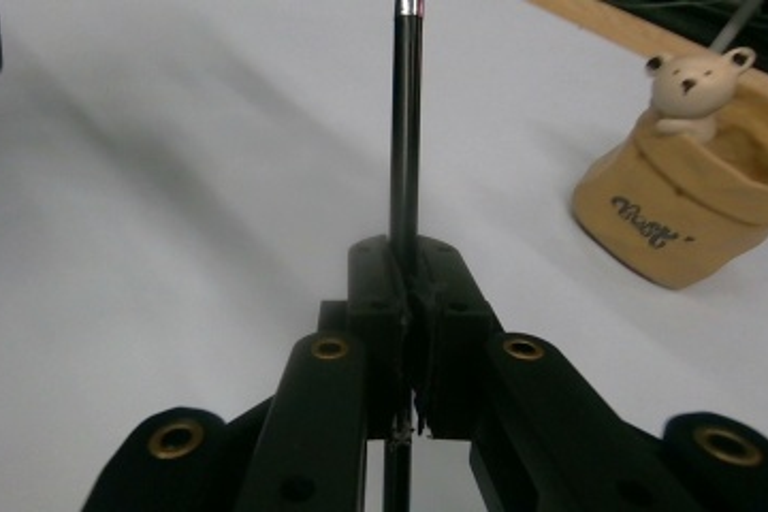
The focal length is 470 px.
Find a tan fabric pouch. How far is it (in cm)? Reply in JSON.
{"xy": [681, 201], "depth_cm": 20.5}
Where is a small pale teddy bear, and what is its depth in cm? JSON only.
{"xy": [694, 80], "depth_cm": 18.2}
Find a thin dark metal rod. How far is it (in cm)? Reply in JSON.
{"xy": [402, 218], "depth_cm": 9.5}
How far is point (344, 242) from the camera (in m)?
0.251
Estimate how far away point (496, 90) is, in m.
0.331
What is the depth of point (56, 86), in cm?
31.0
